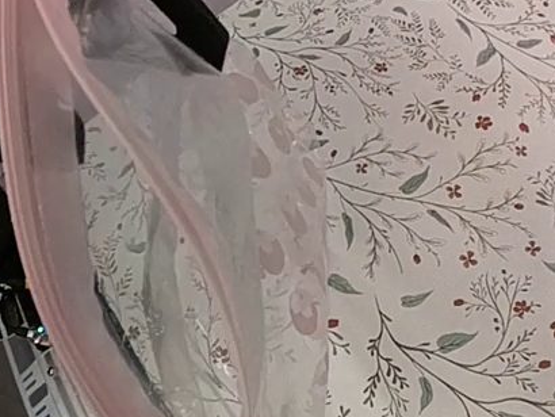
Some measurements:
Q: depth check: point (x=459, y=400) beyond point (x=12, y=33)?
[1] Yes [2] No
A: 1
Q: What is the Euclidean distance between point (x=520, y=247) and point (x=391, y=115)?
[1] 156 cm [2] 75 cm [3] 18 cm [4] 36 cm
A: 3
Q: Depth estimate for point (x=520, y=247), please.
[1] 71 cm [2] 33 cm
A: 2
Q: Compute the depth of point (x=464, y=72) in camera coordinates.
[1] 43 cm [2] 66 cm
A: 1
Q: Depth of point (x=364, y=221) from the viewer?
[1] 39 cm [2] 72 cm
A: 1
